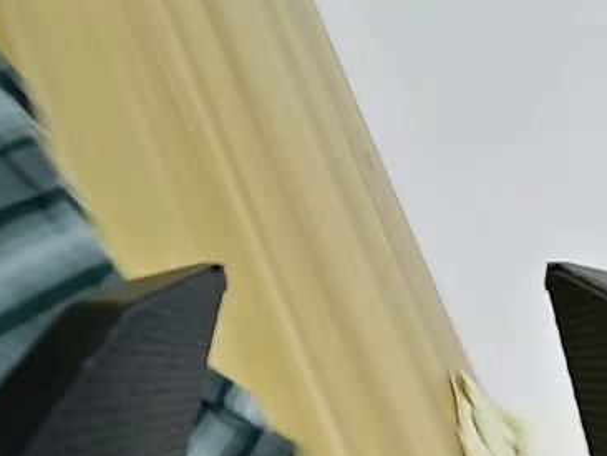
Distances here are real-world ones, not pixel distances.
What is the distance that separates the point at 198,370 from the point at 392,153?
1.854ft

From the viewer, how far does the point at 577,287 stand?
8.1 cm

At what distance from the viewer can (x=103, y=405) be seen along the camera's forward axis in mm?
62

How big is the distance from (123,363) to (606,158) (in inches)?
23.14

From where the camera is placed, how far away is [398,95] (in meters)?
0.62

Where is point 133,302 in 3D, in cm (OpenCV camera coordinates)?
(-2.3, 1.0, 6.9)

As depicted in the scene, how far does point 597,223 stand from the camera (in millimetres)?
529

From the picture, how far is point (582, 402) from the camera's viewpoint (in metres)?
0.08

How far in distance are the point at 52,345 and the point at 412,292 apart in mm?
535

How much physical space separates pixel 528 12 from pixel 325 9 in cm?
25.1

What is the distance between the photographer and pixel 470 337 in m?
0.58

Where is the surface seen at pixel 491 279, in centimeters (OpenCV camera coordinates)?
(22.0, 6.0, 57.3)

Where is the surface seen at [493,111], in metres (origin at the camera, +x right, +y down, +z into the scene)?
(0.222, -0.136, 0.577)

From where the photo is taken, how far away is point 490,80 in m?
0.58

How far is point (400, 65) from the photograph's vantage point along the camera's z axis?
0.62 metres

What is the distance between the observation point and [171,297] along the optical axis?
0.08 meters
